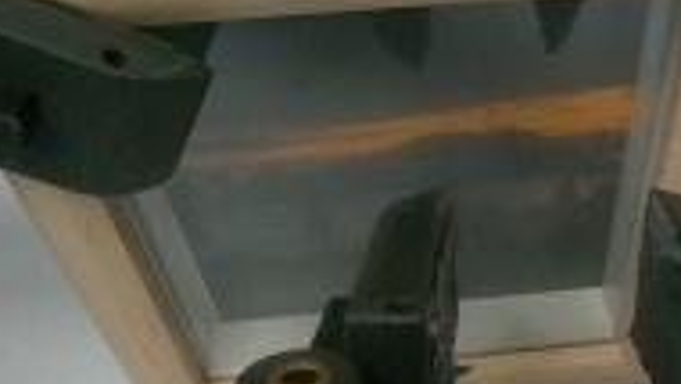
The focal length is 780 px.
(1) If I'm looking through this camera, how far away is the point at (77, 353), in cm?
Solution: The camera is 20 centimeters from the point at (77, 353).
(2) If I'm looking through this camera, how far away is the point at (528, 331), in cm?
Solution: The camera is 16 centimeters from the point at (528, 331).
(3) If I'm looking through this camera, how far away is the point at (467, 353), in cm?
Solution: The camera is 16 centimeters from the point at (467, 353).
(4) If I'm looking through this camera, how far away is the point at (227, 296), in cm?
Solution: The camera is 16 centimeters from the point at (227, 296).
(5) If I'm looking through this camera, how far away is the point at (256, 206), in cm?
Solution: The camera is 13 centimeters from the point at (256, 206).
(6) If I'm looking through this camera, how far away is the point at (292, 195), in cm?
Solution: The camera is 13 centimeters from the point at (292, 195).
